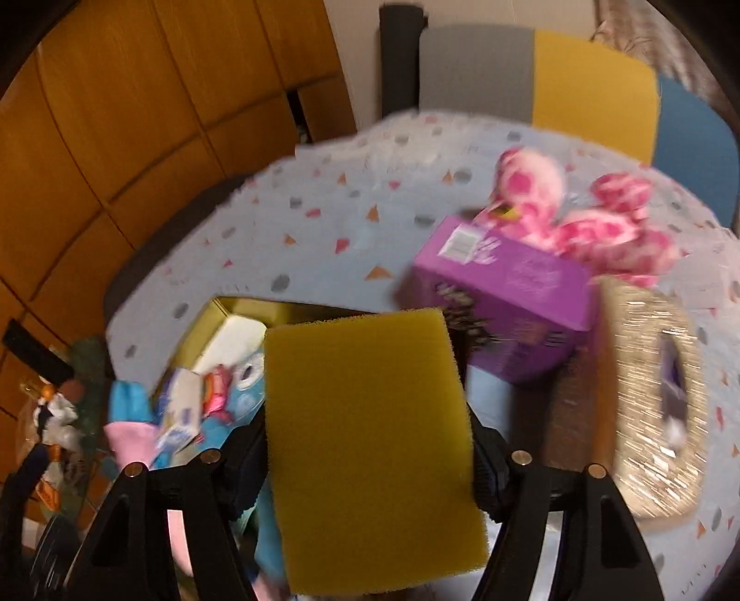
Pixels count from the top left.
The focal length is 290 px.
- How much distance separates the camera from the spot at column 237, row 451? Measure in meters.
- 0.074 meters
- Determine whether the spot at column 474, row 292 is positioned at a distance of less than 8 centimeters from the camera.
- Nope
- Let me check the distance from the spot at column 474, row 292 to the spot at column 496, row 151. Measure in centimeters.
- 43.8 centimeters
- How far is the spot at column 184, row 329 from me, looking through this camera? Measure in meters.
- 0.342 meters
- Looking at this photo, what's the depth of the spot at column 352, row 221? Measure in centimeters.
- 37.9 centimeters
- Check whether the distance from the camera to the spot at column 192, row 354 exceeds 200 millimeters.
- Yep
